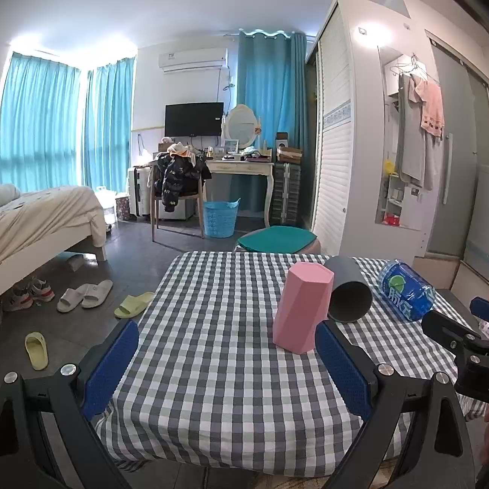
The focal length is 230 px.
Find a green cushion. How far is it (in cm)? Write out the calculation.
Position in the image: (275, 238)
Endpoints: (239, 238), (313, 240)
Apparent size = √((313 − 239)² + (240 − 238)²) = 74 px
Real size ≈ 25.4 cm
Distance from the camera = focal length × real size / apparent size = 230 × 25.4 / 74 = 78.9 cm
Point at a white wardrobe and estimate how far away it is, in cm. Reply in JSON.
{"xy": [333, 92], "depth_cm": 126.8}
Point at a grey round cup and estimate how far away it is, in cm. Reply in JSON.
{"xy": [350, 302], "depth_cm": 32.2}
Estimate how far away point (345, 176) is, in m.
1.21
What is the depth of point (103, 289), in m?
1.21
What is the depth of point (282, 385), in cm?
20.9
